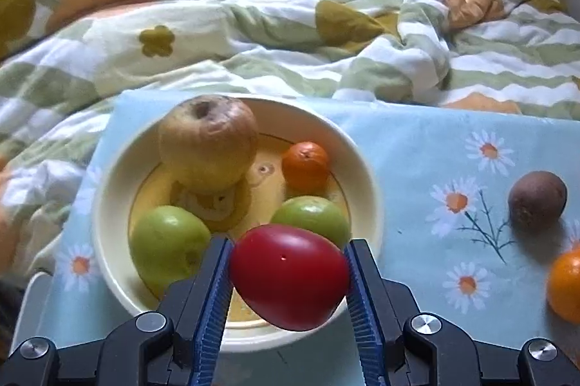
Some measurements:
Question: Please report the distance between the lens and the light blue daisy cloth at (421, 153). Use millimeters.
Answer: 341 millimeters.

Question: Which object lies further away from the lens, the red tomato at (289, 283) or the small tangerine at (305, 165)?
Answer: The small tangerine.

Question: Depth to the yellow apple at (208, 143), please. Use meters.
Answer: 0.252 meters.

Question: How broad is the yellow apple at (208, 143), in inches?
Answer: 2.7 inches.

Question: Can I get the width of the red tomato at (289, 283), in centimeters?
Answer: 3.3 centimeters.

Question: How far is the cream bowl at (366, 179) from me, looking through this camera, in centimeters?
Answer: 28.0 centimeters.

